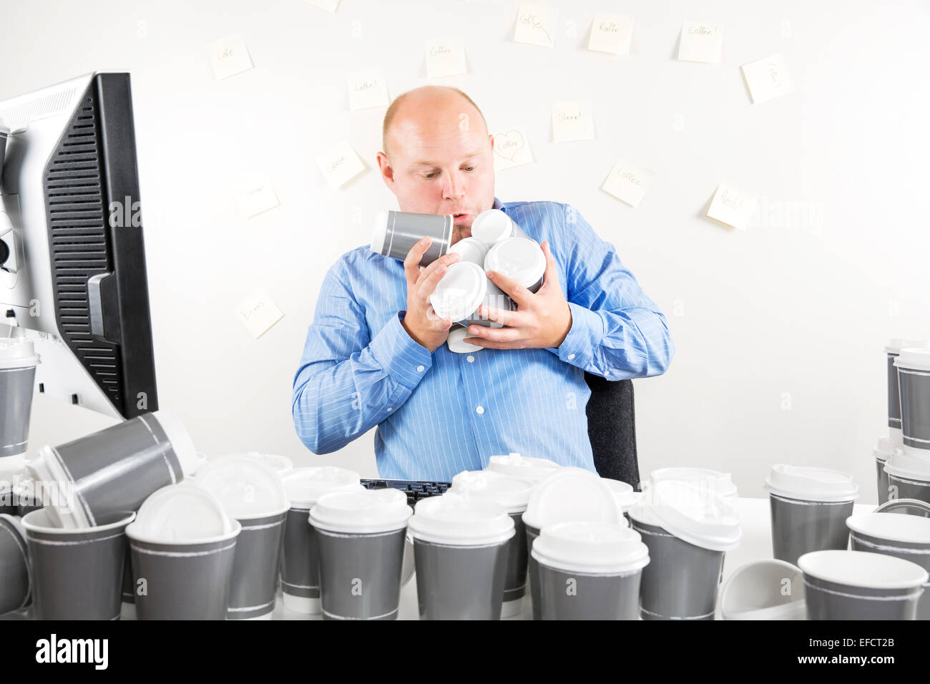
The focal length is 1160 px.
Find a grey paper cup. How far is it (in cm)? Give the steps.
Position in the image: (183, 577)
Edges: (136, 584), (232, 569)
Apparent span = sqrt((232 - 136)^2 + (584 - 569)^2) = 97 px
True span: about 8.1 cm
Distance = focal length * true span / apparent span = 1160 * 8.1 / 97 = 96.9 cm
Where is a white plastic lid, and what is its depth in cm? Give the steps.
Position in the image: (591, 547)
Edges: (533, 544), (648, 551)
Apparent span = sqrt((648 - 533)^2 + (551 - 544)^2) = 115 px
True span: about 9.6 cm
Distance = focal length * true span / apparent span = 1160 * 9.6 / 115 = 96.8 cm
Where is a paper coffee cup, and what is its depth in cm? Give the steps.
Position in the image: (514, 509)
Edges: (488, 470), (521, 609)
Apparent span = sqrt((521 - 488)^2 + (609 - 470)^2) = 143 px
True span: about 13.5 cm
Distance = focal length * true span / apparent span = 1160 * 13.5 / 143 = 109.5 cm
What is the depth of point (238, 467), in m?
1.08
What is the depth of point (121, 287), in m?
1.21
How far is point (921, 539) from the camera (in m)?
1.01
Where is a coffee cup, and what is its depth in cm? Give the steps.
Position in the image: (809, 509)
Edges: (790, 563), (823, 468)
Apparent span = sqrt((823 - 790)^2 + (563 - 468)^2) = 101 px
True span: about 9.8 cm
Distance = focal length * true span / apparent span = 1160 * 9.8 / 101 = 112.6 cm
